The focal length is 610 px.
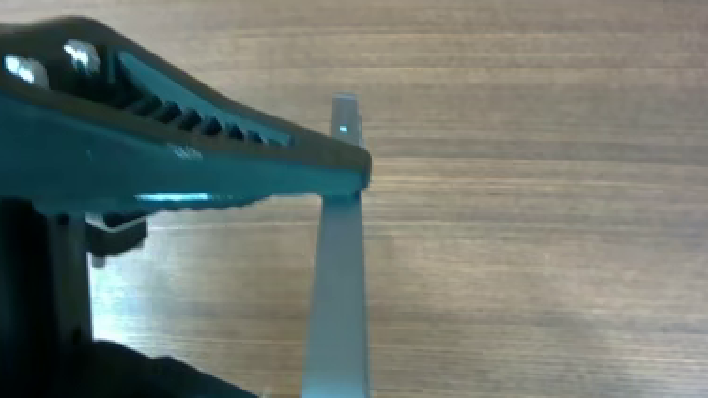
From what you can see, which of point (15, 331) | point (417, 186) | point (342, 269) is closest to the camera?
point (342, 269)

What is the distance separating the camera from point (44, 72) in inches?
4.30

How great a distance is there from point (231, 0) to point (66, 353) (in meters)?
0.327

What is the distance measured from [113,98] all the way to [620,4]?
1.271 feet

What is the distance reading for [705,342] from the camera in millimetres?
337

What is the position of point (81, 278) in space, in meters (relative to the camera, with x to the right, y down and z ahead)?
(-0.078, 0.023, 0.166)

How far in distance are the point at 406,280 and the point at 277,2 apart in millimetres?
217

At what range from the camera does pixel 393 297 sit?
345mm

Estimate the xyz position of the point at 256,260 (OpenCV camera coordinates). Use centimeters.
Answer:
(-5.8, 3.6, 35.3)

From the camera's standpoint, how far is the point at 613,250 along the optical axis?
1.173 feet

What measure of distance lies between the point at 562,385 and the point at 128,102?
0.915 ft

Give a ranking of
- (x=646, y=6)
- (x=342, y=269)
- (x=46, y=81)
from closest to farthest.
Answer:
1. (x=342, y=269)
2. (x=46, y=81)
3. (x=646, y=6)

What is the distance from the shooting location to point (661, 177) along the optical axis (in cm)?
37.6

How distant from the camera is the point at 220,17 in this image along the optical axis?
1.394 ft

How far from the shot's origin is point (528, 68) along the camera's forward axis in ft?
1.334

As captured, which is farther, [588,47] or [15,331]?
[588,47]

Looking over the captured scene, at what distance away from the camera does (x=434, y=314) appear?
0.341 metres

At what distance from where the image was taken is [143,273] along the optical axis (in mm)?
349

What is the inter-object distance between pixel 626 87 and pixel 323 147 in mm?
335

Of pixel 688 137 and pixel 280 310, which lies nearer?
pixel 280 310

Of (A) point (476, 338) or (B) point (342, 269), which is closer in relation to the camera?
(B) point (342, 269)

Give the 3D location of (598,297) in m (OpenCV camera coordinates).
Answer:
(0.133, 0.055, 0.346)

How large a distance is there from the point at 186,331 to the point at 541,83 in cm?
26.7
